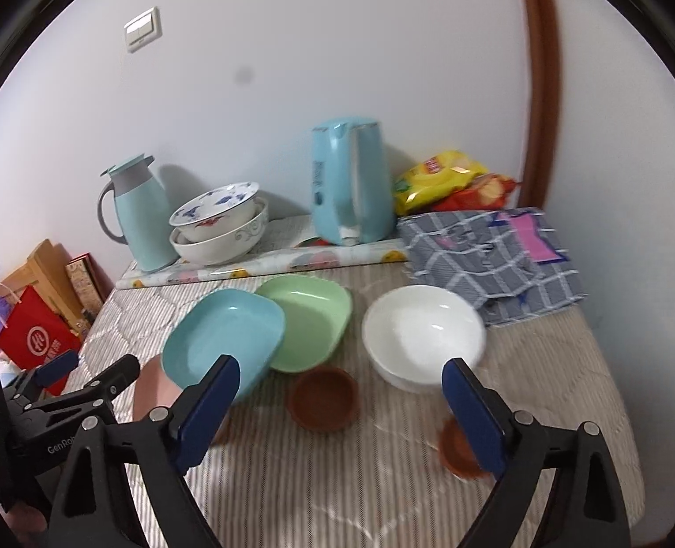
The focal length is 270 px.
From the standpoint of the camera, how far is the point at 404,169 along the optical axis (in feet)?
1.740

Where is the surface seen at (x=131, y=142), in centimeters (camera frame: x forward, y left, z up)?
(43.8, 47.7, 31.1)

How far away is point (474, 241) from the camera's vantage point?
0.360 m

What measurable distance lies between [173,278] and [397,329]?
40.3 cm

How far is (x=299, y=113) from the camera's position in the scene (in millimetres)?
454

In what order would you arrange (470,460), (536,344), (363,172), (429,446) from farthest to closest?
(363,172)
(536,344)
(429,446)
(470,460)

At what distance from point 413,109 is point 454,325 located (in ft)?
1.374

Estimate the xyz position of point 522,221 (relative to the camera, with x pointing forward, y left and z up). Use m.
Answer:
(0.364, -0.302, 0.090)

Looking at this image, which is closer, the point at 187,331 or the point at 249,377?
the point at 249,377

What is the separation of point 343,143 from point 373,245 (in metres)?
0.164

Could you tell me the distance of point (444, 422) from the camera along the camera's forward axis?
23.3 cm

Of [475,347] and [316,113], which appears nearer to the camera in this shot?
[475,347]

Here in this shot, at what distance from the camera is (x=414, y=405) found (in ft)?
0.831

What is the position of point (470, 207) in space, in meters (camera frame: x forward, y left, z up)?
(0.407, -0.222, 0.114)

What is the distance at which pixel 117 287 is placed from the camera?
0.460 m

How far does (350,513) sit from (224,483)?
13.2 cm

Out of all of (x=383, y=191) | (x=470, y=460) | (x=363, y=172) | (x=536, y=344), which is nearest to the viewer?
(x=470, y=460)

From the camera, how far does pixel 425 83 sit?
41.2cm

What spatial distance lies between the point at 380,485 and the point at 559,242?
436 mm

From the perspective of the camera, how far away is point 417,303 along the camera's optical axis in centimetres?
30.3

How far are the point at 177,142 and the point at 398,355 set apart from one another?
585mm

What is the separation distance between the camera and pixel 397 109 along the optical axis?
0.451 m

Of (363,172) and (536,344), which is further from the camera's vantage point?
(363,172)
